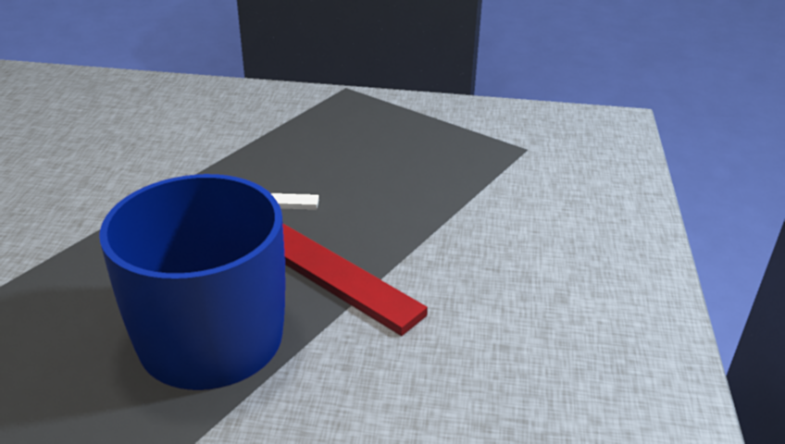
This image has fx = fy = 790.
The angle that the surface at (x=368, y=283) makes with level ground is 0 degrees.
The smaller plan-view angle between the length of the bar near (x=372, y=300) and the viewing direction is 50 degrees.
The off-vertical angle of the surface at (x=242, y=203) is 1 degree.
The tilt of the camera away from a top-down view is 54 degrees.
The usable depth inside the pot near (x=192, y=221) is 88 millimeters.
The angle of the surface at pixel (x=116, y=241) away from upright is 1 degree.
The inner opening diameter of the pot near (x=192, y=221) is 99 millimeters.
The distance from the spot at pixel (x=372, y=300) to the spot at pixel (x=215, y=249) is 115 millimeters.
